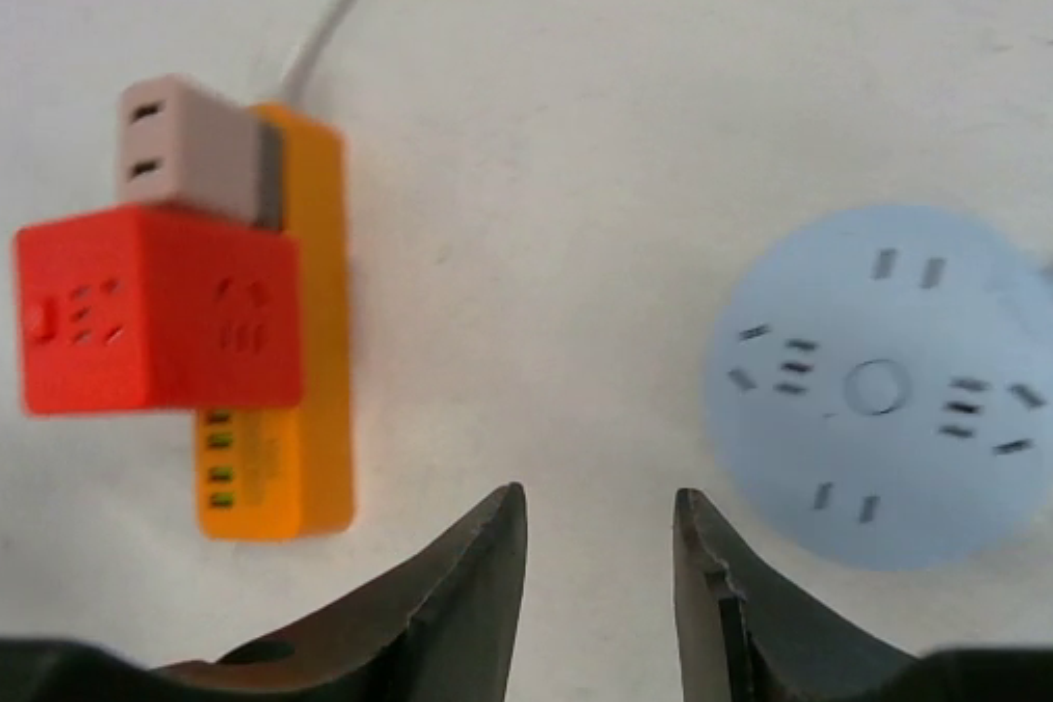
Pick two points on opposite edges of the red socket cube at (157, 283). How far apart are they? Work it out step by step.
Actual size ≈ 5.7 cm
Edges: (155, 207), (161, 407)
Apparent size = sqrt((161 - 155)^2 + (407 - 207)^2) = 200 px
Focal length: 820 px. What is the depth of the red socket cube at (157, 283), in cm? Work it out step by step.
Depth = focal length * actual size / apparent size = 820 * 5.7 / 200 = 23.4 cm
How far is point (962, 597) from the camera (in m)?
0.240
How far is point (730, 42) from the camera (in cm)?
26.3
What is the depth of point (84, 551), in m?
0.367
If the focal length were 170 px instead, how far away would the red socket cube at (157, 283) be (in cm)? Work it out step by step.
Depth = focal length * actual size / apparent size = 170 * 5.7 / 200 = 4.8 cm
